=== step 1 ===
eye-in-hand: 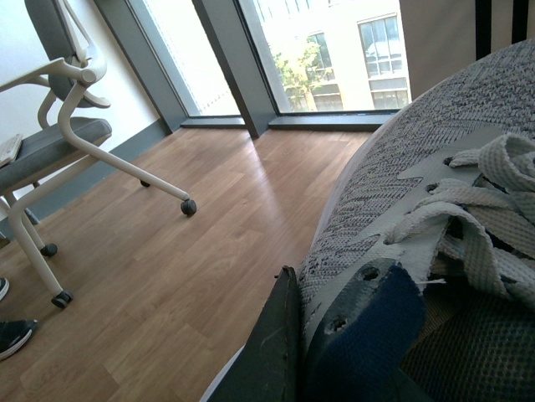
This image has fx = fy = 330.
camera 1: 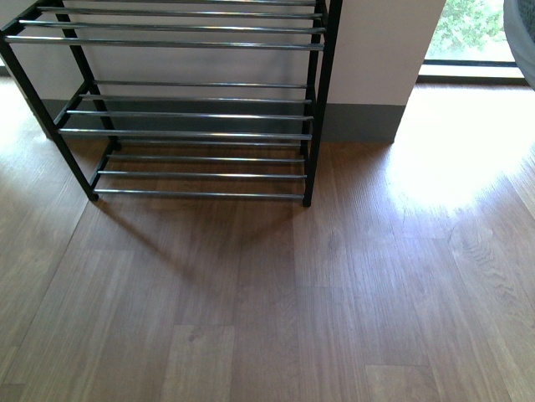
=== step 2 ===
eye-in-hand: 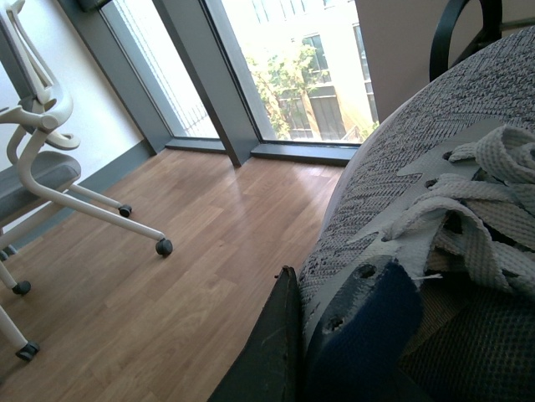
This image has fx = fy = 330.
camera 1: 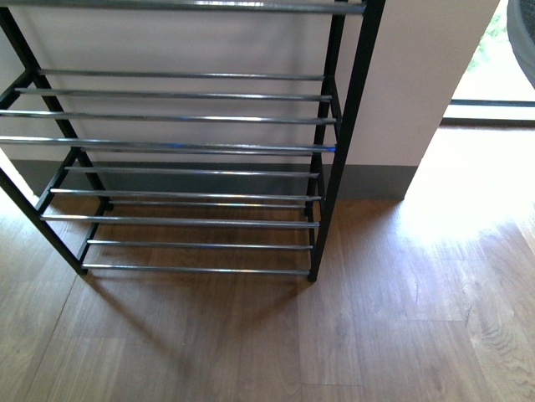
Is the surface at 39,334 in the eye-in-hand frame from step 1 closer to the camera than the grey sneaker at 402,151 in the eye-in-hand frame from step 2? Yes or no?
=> no
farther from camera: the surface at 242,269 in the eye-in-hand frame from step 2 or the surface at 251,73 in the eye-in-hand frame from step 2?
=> the surface at 251,73 in the eye-in-hand frame from step 2
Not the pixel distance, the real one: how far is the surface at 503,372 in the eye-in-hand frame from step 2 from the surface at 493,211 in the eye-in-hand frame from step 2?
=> around 4.0 cm
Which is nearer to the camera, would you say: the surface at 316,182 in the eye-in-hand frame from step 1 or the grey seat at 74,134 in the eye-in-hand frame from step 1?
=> the grey seat at 74,134 in the eye-in-hand frame from step 1
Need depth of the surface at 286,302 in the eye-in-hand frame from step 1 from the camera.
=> around 8.1 cm
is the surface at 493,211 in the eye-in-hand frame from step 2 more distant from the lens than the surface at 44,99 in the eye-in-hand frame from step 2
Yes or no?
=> no
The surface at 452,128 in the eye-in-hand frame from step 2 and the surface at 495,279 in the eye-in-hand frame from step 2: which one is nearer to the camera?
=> the surface at 495,279 in the eye-in-hand frame from step 2
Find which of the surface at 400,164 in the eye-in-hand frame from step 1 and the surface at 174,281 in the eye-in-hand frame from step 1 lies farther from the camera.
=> the surface at 174,281 in the eye-in-hand frame from step 1
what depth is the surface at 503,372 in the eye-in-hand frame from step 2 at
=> around 8.1 cm
